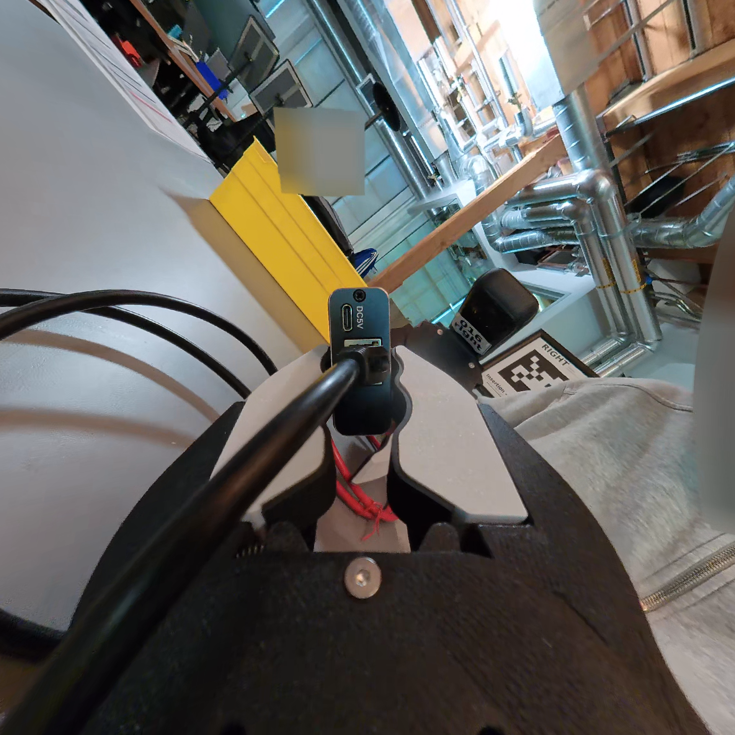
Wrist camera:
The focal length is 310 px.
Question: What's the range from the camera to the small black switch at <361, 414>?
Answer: about 111mm

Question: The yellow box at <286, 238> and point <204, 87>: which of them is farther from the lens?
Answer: point <204, 87>

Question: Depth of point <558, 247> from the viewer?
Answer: about 3787mm

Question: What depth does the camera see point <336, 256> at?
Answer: about 438mm

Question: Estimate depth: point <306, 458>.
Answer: about 75mm

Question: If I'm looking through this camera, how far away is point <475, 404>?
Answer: about 92mm

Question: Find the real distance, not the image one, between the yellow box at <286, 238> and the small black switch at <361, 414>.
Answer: about 395mm

